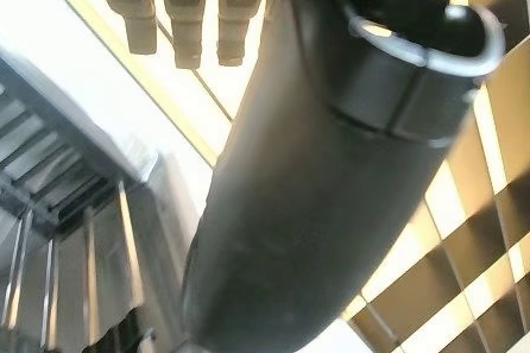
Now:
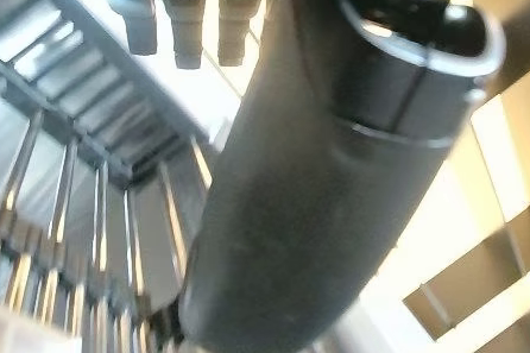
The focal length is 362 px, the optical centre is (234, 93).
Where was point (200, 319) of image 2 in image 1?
on the gripper
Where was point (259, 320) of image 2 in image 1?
on the gripper
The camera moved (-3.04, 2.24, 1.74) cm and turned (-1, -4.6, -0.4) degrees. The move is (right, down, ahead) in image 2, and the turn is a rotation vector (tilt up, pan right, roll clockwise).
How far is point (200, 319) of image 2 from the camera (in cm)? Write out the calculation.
Match in image 1: it moves with the camera, so can't triangulate
Depth ≈ 9.7 cm
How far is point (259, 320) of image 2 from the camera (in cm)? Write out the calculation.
Match in image 1: it moves with the camera, so can't triangulate
Depth ≈ 8.8 cm
